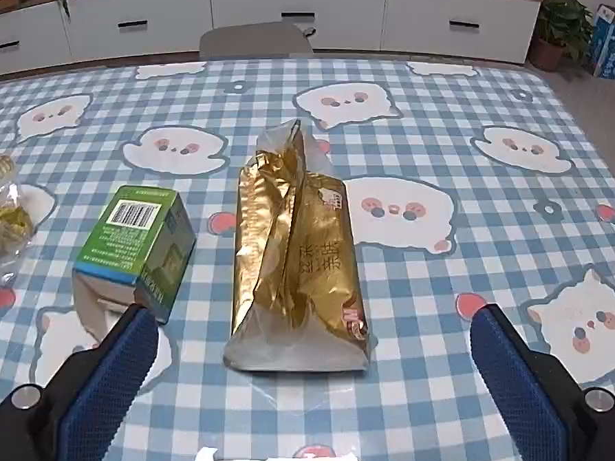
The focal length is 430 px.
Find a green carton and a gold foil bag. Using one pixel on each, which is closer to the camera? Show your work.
Green carton: at (133, 259), depth ≈ 22.8 cm
Gold foil bag: at (298, 315), depth ≈ 19.2 cm
Compare the depths: 19.2 < 22.8
Closer to the camera: gold foil bag
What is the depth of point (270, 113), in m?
0.419
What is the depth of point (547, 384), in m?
0.072
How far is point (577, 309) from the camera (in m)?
0.263
